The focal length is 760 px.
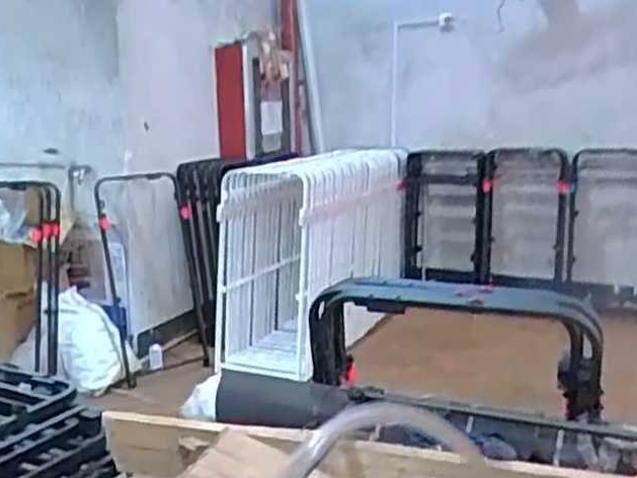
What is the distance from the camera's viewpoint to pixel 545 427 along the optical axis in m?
1.20

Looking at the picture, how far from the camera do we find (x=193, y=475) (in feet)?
3.90

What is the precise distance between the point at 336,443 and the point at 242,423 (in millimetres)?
192

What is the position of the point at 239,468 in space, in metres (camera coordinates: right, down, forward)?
(-0.125, 0.364, 1.200)

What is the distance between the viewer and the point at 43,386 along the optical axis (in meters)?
1.87

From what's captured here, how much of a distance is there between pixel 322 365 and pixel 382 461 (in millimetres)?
270

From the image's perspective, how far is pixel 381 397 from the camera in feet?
4.25

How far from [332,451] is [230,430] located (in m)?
0.19

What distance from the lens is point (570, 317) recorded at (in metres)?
1.28

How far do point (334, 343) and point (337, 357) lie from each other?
0.104ft

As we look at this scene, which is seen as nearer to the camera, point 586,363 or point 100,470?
point 586,363

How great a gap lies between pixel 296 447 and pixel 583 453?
17.59 inches

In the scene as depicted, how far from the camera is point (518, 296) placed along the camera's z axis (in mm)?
1275

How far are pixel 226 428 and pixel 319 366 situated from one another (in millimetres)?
229

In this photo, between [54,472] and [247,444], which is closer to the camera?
[247,444]

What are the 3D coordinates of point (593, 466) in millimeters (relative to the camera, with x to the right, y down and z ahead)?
(418, 346, 1176)

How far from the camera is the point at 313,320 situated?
1380mm

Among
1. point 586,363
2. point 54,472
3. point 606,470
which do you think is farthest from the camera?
point 54,472

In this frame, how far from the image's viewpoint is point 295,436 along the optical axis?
4.319 feet

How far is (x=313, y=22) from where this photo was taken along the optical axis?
2367 mm

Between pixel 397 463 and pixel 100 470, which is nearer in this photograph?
pixel 397 463

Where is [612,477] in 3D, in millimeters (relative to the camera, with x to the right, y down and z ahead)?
(435, 354, 1148)

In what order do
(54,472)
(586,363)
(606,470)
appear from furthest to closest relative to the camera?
(54,472) → (586,363) → (606,470)
